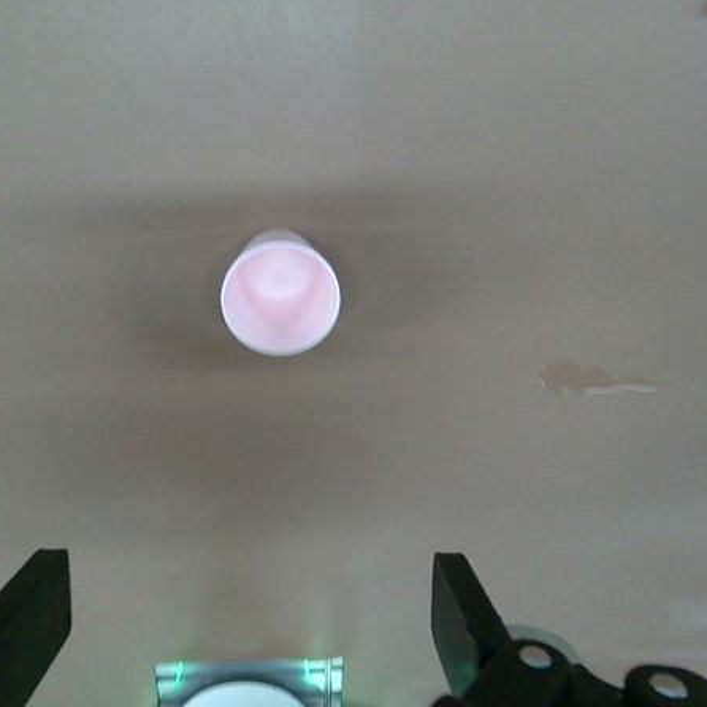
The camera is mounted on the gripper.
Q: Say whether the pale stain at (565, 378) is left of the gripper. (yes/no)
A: no
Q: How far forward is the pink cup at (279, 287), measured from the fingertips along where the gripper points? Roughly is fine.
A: Close to 32 cm.
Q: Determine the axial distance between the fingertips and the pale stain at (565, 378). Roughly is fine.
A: 36 cm from the fingertips.
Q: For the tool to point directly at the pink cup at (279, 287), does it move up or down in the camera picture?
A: Head up to aim at the pink cup at (279, 287).
